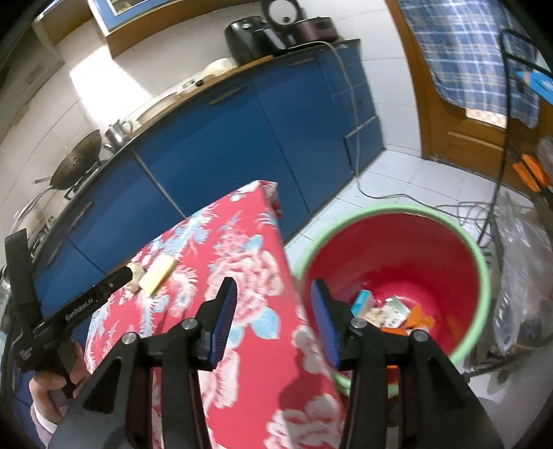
The camera is separated from the yellow block at (158, 274) by 13.4 inches.
The camera sees the wad at (136, 271) at a depth of 14.1 inches.
Depth comparison of the point at (334, 259) and the point at (282, 294): the farther is the point at (334, 259).
The point at (282, 294) lies at a distance from the yellow block at (158, 274) of about 9.7 inches.
The scene depth at the point at (181, 258) is 14.5 inches.
